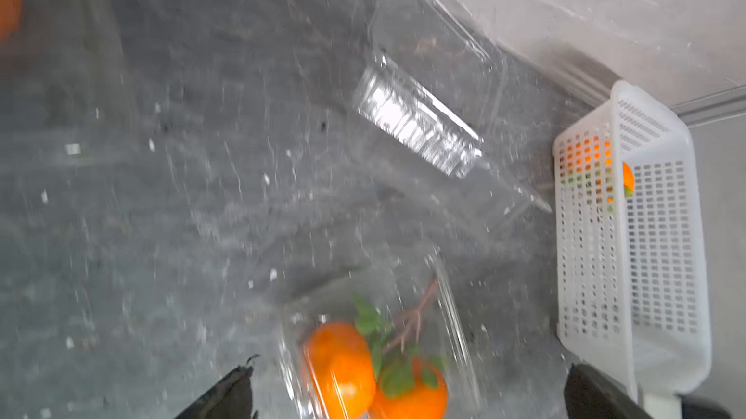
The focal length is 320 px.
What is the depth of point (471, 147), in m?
0.381
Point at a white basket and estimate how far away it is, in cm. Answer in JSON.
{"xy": [655, 272], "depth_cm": 52.2}
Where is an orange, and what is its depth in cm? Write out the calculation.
Position in the image: (338, 354)
Edges: (314, 380), (371, 361)
Size in the image = √((371 − 314)² + (380 − 361)²) = 60 px
Actual size ≈ 3.9 cm
Distance = focal length × actual size ÷ size in the image = 320 × 3.9 ÷ 60 = 20.8 cm
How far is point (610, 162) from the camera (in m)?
0.379
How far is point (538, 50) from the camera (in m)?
0.460
